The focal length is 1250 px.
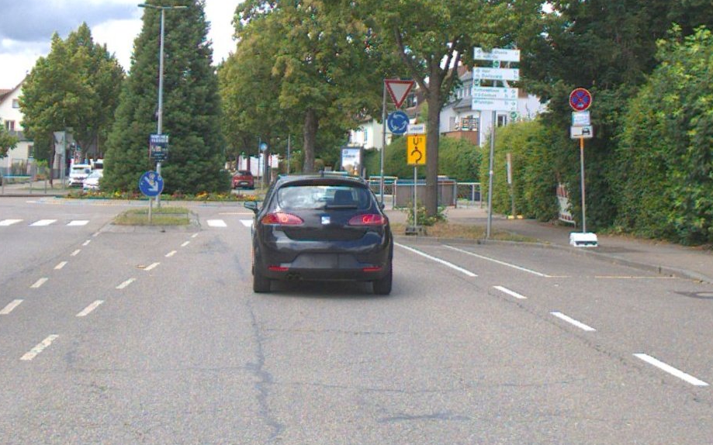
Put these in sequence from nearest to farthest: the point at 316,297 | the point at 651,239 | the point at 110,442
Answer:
the point at 110,442, the point at 316,297, the point at 651,239

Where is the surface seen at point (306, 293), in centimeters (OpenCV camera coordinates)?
(-62, 84, 1559)

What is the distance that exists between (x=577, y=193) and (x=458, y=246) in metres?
5.97

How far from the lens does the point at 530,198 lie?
35.2m

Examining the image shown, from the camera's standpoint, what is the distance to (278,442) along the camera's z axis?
7.09 meters

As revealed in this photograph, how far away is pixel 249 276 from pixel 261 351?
7408mm

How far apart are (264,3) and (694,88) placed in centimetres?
5534

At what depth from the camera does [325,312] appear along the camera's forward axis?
44.2 feet

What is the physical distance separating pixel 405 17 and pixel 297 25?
5229 cm

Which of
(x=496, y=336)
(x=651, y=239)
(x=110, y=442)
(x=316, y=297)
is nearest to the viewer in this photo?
(x=110, y=442)

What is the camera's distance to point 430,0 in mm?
27656

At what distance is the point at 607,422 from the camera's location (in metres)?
7.97

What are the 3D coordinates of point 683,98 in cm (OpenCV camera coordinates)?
(592, -216, 2306)

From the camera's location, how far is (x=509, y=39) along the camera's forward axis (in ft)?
101

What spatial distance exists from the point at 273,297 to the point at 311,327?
2822mm

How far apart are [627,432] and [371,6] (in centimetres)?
2406

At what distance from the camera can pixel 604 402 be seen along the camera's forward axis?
28.5ft

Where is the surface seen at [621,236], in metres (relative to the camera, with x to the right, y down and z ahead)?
(5.82, 0.29, 28.05)

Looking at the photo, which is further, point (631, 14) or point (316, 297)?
point (631, 14)

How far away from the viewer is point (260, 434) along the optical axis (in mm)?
7307

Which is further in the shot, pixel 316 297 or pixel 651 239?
pixel 651 239

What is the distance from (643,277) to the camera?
61.2 ft

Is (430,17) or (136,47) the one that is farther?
(136,47)
